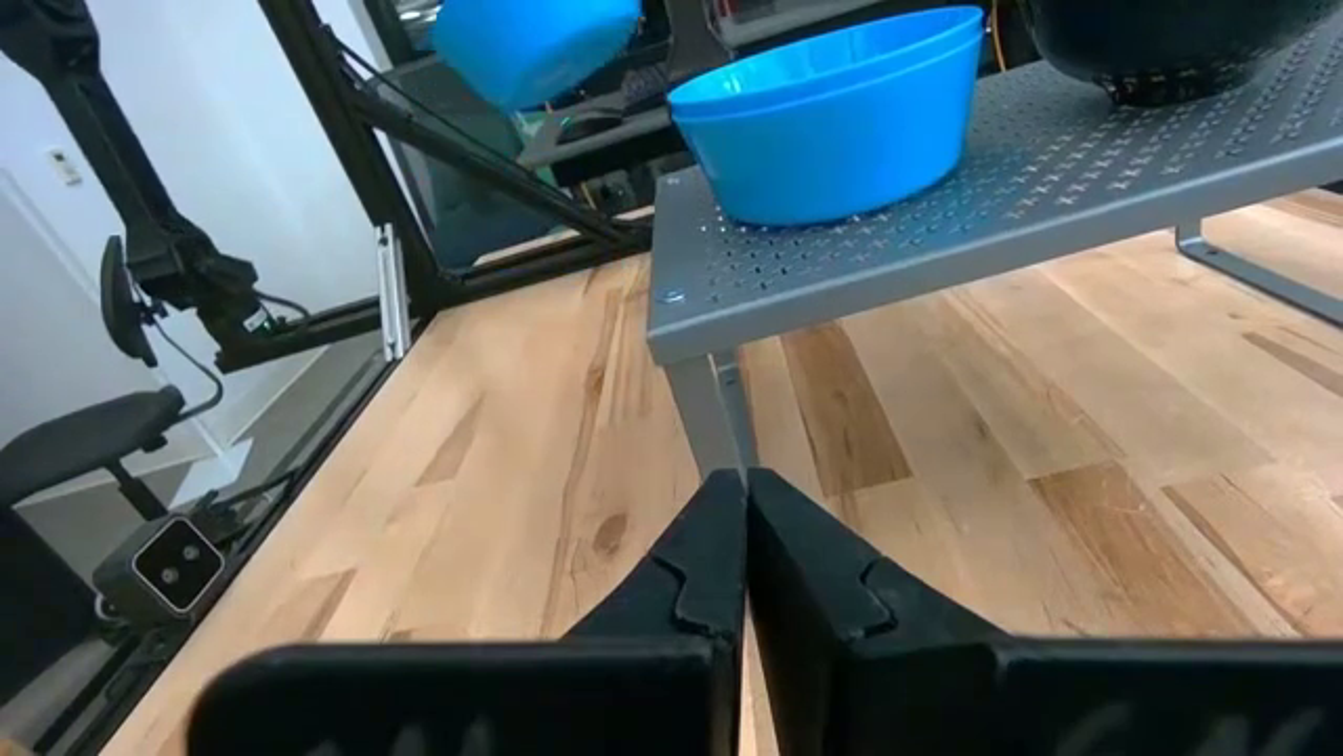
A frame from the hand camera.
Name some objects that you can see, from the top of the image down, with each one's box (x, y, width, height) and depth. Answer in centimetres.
- gray metal shelf rack: [646, 15, 697, 460]; 24.1 cm
- black office chair: [0, 237, 222, 284]; 133.4 cm

